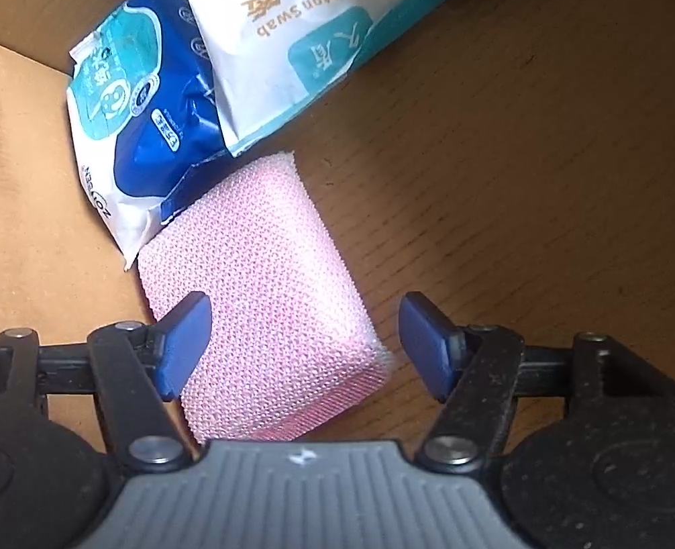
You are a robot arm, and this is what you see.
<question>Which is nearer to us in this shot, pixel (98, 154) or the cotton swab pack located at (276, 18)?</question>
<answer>The nearer one is the cotton swab pack located at (276, 18).</answer>
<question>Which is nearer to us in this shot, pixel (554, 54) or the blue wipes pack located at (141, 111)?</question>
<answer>The nearer one is pixel (554, 54).</answer>
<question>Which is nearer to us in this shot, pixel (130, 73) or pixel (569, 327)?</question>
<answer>The nearer one is pixel (569, 327).</answer>
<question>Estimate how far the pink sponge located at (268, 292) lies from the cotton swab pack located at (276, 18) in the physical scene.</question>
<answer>10 cm or so.</answer>
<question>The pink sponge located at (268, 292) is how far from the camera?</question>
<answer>Depth: 18 cm.</answer>
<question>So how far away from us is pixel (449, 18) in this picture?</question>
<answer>18 cm, roughly.</answer>
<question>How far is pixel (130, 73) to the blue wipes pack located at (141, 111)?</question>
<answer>Around 3 cm, point to point.</answer>
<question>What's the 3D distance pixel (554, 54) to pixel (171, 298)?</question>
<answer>roughly 18 cm</answer>
